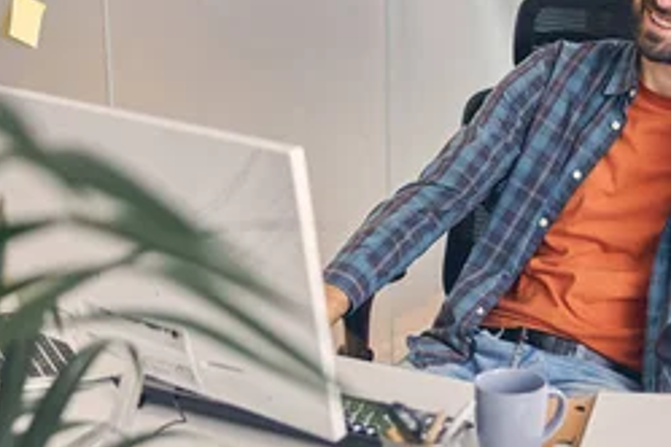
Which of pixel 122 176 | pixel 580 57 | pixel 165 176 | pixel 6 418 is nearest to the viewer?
pixel 122 176

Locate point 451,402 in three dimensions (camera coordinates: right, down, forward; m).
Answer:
(0.14, 0.21, 2.02)

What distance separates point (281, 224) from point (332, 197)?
217 centimetres

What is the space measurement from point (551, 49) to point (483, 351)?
533 millimetres

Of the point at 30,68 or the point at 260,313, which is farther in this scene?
the point at 30,68

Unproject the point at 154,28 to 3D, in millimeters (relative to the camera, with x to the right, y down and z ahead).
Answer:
(-330, -357, 3124)

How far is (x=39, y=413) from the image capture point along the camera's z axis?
1166 mm

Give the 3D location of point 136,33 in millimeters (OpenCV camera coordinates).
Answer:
(-358, -341, 3072)

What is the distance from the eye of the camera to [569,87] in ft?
8.80

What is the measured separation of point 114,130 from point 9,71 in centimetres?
106

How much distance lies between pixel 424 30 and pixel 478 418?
238cm

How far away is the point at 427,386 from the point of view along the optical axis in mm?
2079

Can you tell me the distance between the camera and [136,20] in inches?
121

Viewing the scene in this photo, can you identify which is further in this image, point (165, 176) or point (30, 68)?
point (30, 68)

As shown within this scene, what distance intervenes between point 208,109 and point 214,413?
1.34m

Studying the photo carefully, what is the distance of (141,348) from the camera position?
6.37 ft

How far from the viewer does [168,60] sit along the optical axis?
10.4ft

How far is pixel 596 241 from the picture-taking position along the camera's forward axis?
8.54 ft

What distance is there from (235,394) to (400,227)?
0.78 m

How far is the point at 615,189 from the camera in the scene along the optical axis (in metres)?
2.62

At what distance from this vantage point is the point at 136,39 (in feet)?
10.1

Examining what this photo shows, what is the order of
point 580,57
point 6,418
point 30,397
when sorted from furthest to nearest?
point 580,57 > point 30,397 > point 6,418

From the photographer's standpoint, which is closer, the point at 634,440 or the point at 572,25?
the point at 634,440
